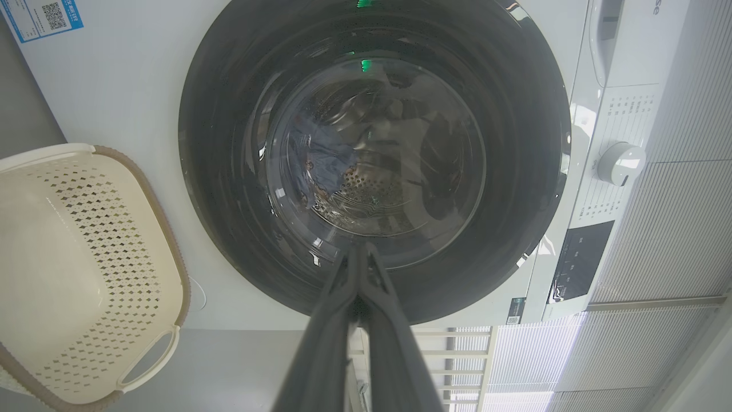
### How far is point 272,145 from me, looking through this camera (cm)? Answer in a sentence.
The depth of point 272,145 is 39.7 cm.

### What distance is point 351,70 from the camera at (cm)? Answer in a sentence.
The distance between the lens and point 351,70 is 34.2 cm.

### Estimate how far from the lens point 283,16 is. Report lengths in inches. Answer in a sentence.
The distance from the camera to point 283,16 is 11.2 in.

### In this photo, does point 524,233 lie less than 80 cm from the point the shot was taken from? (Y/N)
Y

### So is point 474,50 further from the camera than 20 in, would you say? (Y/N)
N

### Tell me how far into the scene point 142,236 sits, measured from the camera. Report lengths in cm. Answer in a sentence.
Relative to the camera, point 142,236 sits at a depth of 42.7 cm.

